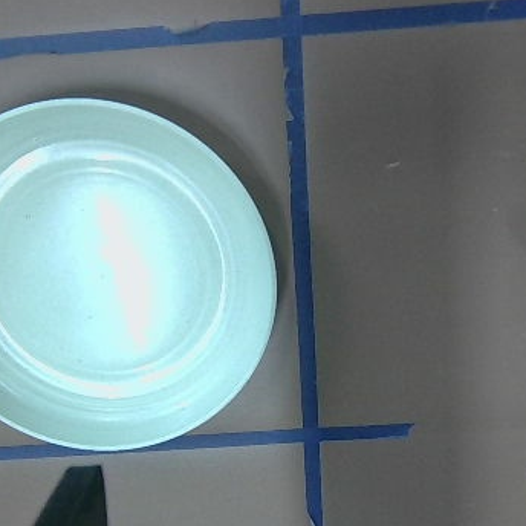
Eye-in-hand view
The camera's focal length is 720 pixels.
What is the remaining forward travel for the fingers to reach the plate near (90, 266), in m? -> 0.243 metres
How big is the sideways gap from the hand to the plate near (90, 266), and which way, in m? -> left: 0.115 metres
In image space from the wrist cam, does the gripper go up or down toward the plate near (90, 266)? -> up
